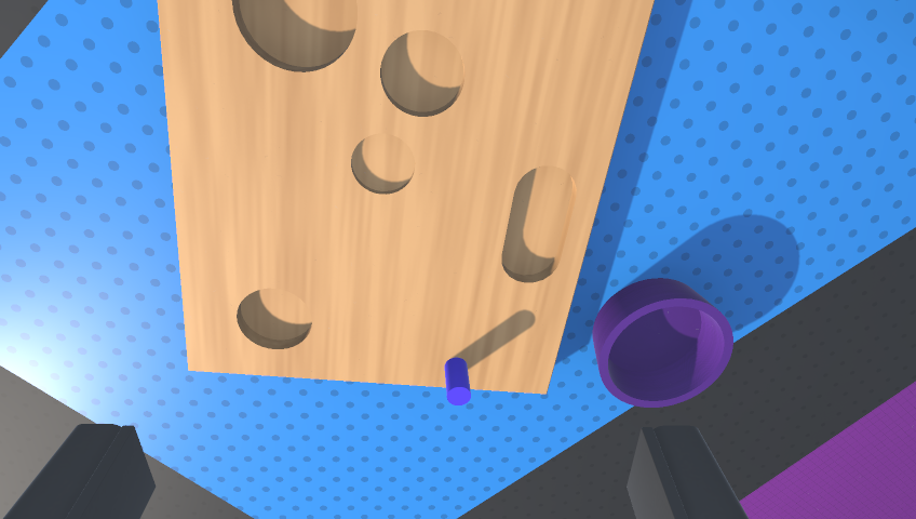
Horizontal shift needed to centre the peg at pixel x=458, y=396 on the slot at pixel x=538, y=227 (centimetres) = 8.0
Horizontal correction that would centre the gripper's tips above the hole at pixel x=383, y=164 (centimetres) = 1.5
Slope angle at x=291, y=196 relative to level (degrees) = 0
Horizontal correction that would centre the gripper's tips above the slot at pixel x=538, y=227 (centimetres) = 5.9
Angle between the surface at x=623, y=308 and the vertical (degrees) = 8
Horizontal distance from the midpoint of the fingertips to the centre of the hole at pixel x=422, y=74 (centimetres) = 4.8
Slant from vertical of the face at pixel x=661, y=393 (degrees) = 7
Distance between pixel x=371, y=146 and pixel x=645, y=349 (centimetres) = 17.1
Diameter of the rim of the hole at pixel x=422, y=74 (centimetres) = 3.1
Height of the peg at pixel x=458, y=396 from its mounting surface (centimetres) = 2.1
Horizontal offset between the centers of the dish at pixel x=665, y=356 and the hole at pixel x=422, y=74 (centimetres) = 16.9
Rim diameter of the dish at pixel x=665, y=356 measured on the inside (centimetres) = 5.5
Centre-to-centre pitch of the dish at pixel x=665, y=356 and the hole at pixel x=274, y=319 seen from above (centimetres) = 18.0
